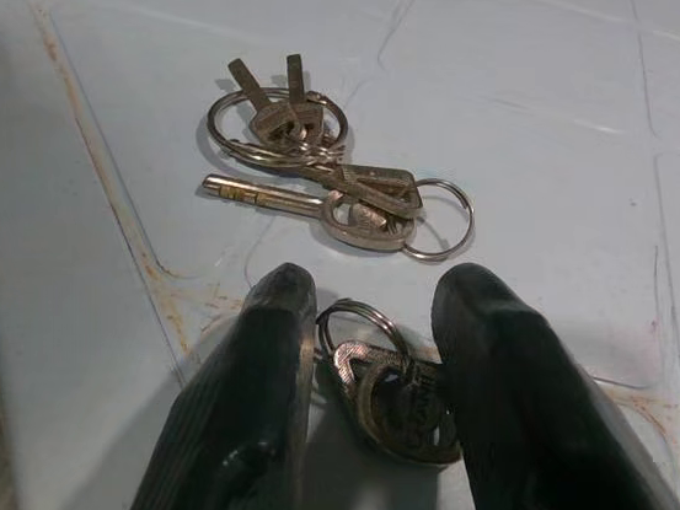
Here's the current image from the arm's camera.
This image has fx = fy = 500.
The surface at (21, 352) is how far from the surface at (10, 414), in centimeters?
My estimate is 1.2 centimeters.

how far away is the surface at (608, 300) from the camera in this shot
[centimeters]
About 12.7 centimeters from the camera.

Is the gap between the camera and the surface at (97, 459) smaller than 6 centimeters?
No

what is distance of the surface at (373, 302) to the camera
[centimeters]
That's 11.6 centimeters.

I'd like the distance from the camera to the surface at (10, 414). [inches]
Somewhere near 3.5 inches.

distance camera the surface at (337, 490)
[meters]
I'd say 0.092 meters.

